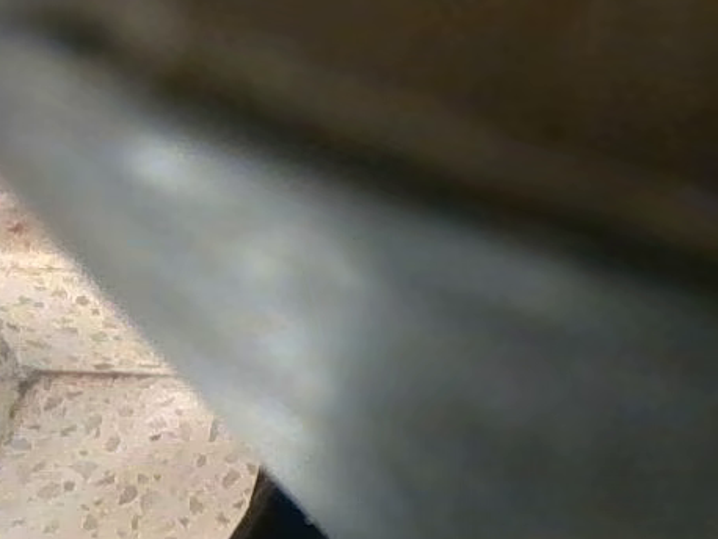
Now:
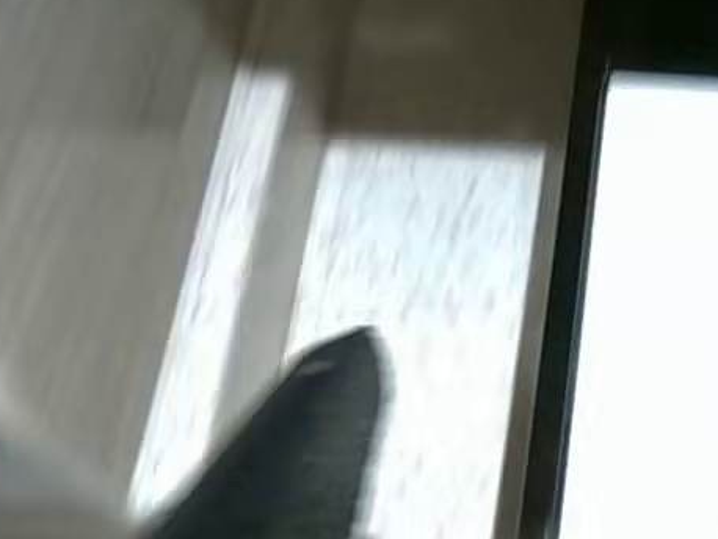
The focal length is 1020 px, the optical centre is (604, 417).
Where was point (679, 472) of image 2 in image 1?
out of view
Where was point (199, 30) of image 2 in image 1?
out of view
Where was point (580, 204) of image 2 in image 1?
out of view
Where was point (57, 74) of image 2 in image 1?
out of view
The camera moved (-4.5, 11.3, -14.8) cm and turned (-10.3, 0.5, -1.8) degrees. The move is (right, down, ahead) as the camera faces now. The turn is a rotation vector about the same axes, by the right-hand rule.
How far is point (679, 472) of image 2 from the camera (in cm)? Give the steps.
Match in image 1: out of view, so can't triangulate
Estimated depth ≈ 23.5 cm
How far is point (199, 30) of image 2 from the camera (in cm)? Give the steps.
Match in image 1: out of view, so can't triangulate
Estimated depth ≈ 27.3 cm
